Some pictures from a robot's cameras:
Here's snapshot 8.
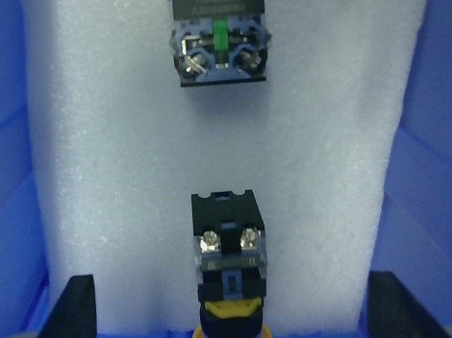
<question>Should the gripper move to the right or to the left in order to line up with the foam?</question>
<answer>Left.</answer>
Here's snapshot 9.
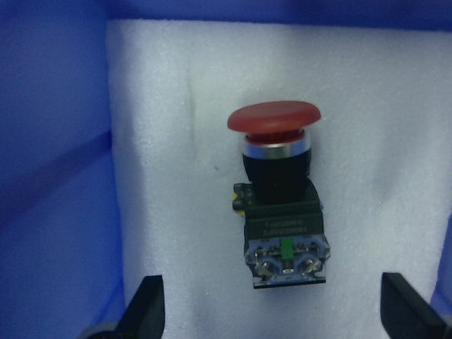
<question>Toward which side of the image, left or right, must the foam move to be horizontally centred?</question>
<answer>Left.</answer>
